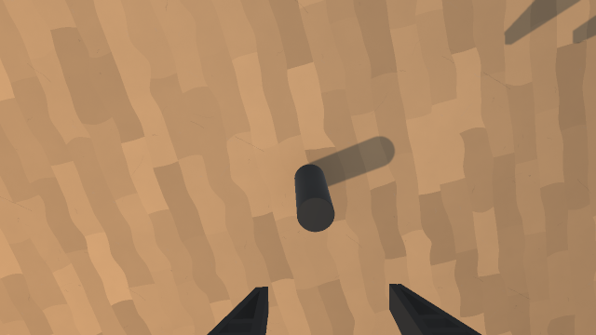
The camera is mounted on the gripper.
Input: Quick one: depth of the cylinder at <313, 199>?
(1) 30cm
(2) 6cm
(3) 3cm
(4) 14cm
Output: 1
Input: Judging from the image, how far is the spot at <44, 106> from the cylinder at <313, 199>?
(1) 43cm
(2) 78cm
(3) 24cm
(4) 14cm
Output: 3
Input: Give me the depth of the spot at <323, 163>.
(1) 60cm
(2) 23cm
(3) 37cm
Output: 3
